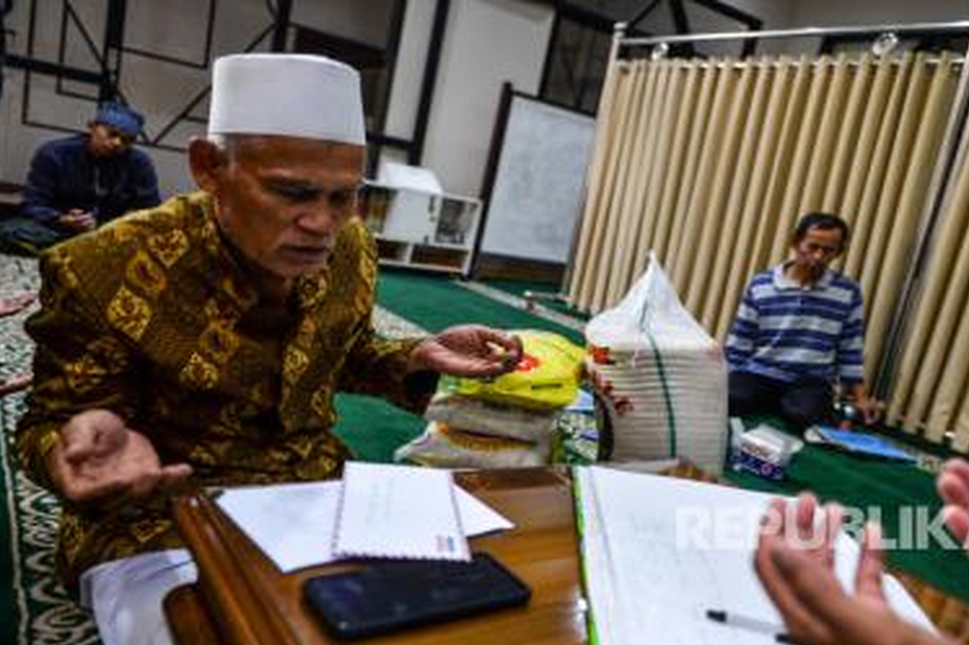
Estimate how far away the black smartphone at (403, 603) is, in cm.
68.8
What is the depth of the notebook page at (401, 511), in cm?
84.3
